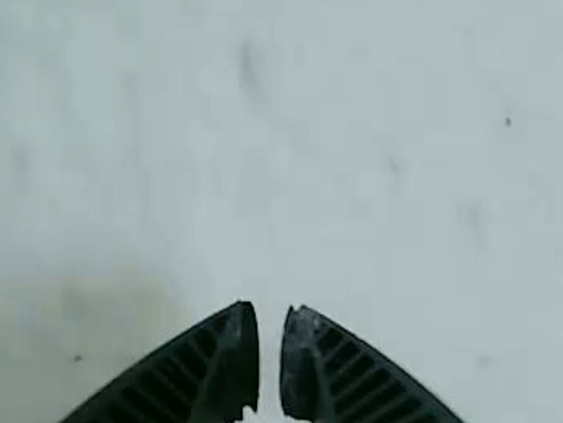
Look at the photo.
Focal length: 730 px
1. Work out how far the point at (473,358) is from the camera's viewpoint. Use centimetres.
17.2 centimetres
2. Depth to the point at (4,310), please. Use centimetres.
13.8 centimetres
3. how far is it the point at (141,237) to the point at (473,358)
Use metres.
0.083 metres
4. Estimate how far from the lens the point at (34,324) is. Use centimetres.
14.0 centimetres
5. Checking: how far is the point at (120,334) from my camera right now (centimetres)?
14.5 centimetres
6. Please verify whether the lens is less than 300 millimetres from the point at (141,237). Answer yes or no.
Yes
